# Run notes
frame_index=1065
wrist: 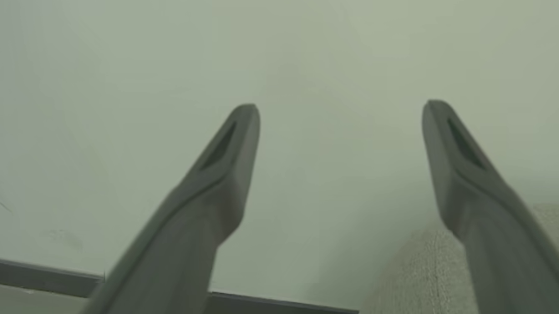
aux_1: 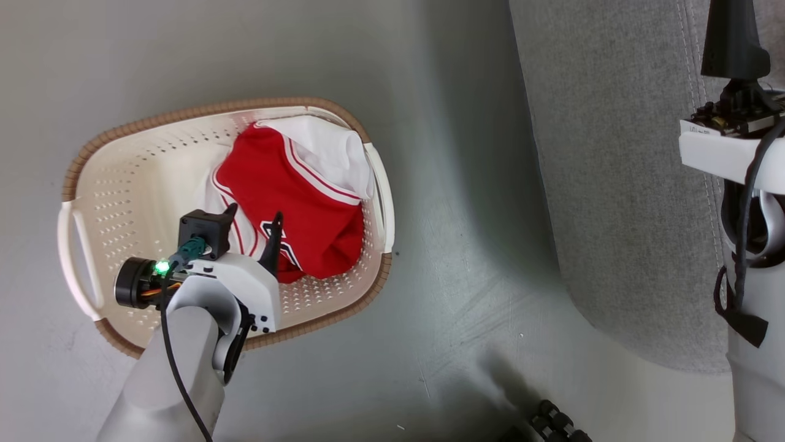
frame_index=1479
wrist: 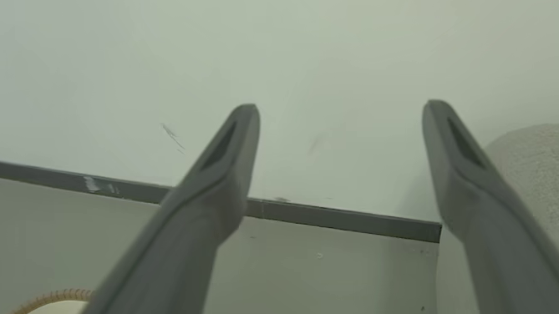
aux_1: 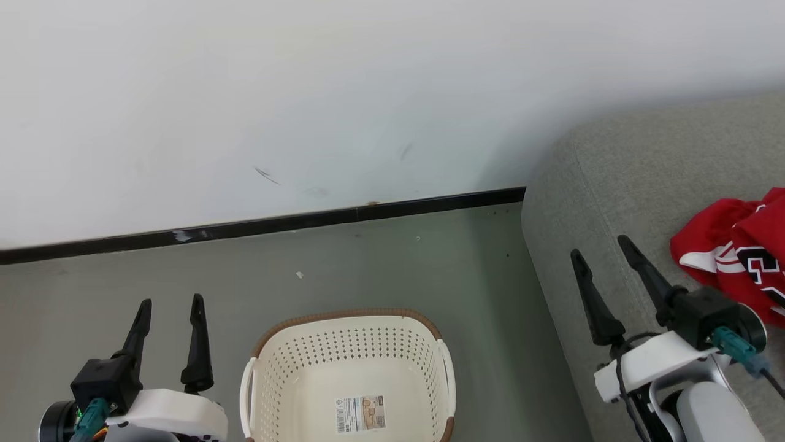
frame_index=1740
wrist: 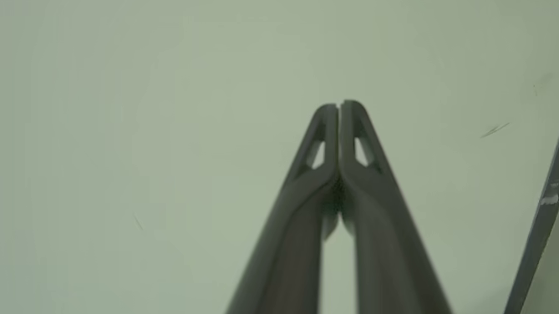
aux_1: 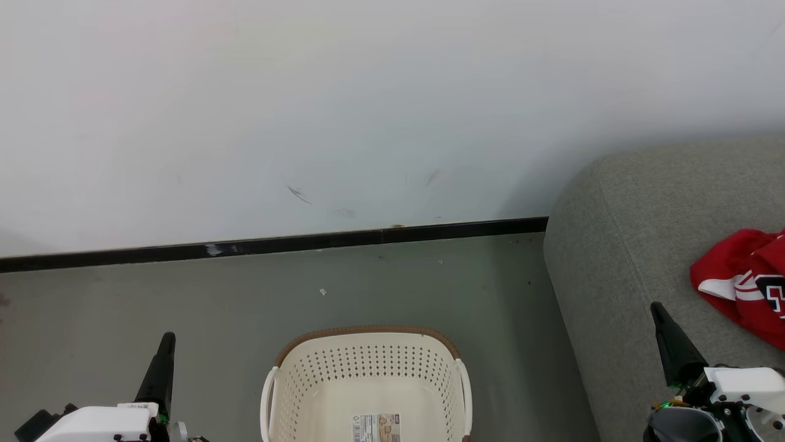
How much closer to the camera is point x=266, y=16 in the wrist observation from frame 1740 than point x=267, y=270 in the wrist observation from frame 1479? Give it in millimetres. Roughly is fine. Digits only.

170

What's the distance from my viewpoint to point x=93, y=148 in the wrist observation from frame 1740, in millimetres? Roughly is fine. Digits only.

658

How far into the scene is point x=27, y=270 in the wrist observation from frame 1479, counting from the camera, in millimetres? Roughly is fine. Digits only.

734

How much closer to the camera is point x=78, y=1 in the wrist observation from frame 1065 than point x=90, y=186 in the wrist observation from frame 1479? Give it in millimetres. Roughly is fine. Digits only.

487

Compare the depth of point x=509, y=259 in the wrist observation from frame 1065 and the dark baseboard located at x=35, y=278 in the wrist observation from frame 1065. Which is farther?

dark baseboard located at x=35, y=278 in the wrist observation from frame 1065

